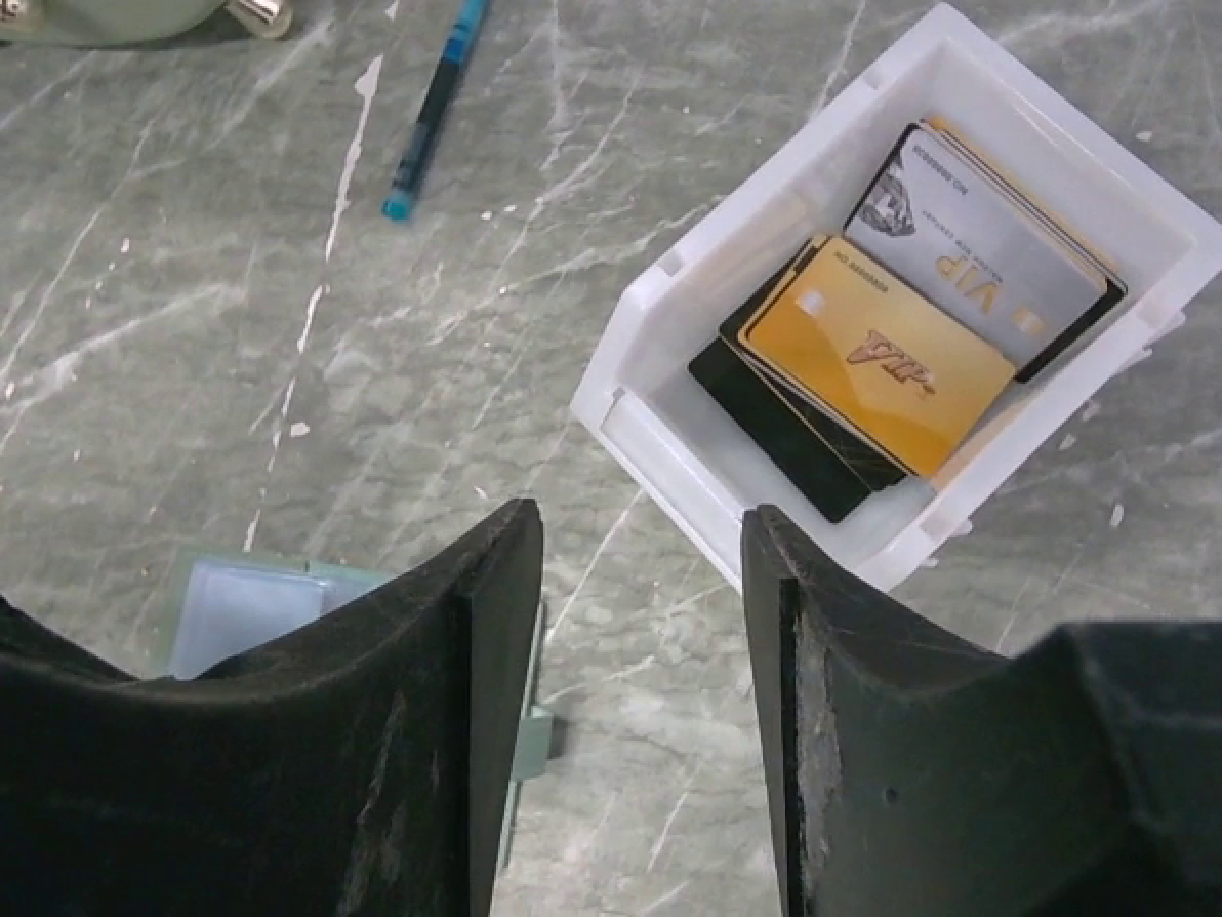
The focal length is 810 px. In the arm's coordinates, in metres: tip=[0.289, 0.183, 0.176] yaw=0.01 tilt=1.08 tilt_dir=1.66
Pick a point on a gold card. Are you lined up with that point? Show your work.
Gold card: at (845, 333)
Spot straight below the gripper: (716, 539)
Gap right in the image ≈ 0.048 m
Gap up in the image ≈ 0.078 m
Image right, in the arm's axes = (cos(yaw), sin(yaw)) = (cos(0.01), sin(0.01)) = (1.000, 0.010)
Image up, in the arm's axes = (-sin(yaw), cos(yaw)) = (-0.010, 1.000)
Move = gap right × image right + gap up × image up = 0.048 × (1.000, 0.010) + 0.078 × (-0.010, 1.000) = (0.047, 0.078) m
New position = tip + move = (0.289, 0.183) + (0.047, 0.078) = (0.336, 0.261) m
Distance to move = √(0.047² + 0.078²) = 0.091 m
Lined up (within 0.02 m)? 0.091 ≥ 0.02, so no
